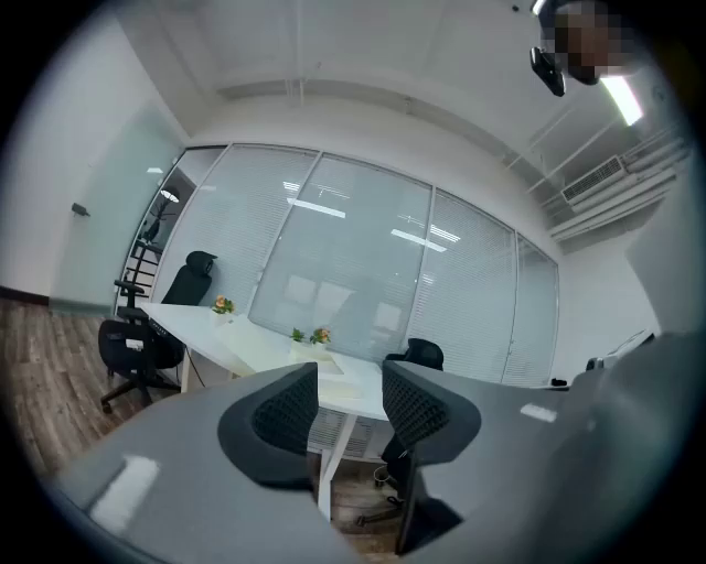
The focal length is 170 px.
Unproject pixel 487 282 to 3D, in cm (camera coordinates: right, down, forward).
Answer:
(112.8, 1.7, 116.3)

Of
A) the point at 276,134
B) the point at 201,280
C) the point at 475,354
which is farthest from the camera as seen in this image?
the point at 276,134

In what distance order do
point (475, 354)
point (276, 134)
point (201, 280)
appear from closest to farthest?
point (201, 280) → point (475, 354) → point (276, 134)

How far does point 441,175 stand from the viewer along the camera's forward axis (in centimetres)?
131.4

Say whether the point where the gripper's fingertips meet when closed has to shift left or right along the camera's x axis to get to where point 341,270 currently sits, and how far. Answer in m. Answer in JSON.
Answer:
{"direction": "left", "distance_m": 0.082}

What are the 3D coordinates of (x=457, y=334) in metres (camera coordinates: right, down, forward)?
(0.767, 0.395, 1.061)

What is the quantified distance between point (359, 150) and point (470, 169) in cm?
122.9

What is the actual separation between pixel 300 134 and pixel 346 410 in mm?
2136

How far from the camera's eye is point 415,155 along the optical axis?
1341 millimetres

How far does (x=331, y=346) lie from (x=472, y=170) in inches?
87.45

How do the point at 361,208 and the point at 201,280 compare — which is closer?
the point at 201,280

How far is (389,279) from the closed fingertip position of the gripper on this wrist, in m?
1.054

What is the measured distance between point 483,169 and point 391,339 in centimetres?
214.5

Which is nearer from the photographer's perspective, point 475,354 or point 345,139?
point 475,354

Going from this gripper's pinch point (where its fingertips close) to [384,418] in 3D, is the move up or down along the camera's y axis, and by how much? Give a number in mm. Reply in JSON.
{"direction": "down", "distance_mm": 374}

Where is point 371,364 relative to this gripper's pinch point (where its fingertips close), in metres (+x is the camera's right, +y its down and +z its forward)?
(0.110, 0.470, 0.854)

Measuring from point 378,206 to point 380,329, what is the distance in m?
0.927

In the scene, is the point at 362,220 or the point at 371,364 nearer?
the point at 371,364

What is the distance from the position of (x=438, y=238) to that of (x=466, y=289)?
456mm

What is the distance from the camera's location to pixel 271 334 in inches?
36.41

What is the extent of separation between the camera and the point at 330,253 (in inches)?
44.38

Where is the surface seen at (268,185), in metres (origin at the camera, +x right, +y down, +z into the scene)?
(-0.704, -0.802, 1.196)

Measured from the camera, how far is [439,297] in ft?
3.666

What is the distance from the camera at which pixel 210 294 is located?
3.278ft

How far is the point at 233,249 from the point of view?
1075 mm

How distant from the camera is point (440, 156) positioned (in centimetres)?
136.9

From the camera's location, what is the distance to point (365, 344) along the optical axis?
1.041 metres
